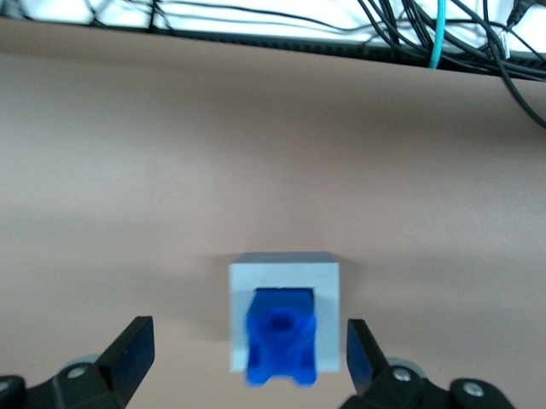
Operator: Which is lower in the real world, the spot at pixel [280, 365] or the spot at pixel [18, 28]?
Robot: The spot at pixel [18, 28].
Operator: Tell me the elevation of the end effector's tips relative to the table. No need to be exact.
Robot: 0.20 meters.
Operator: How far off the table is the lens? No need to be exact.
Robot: 0.36 meters.
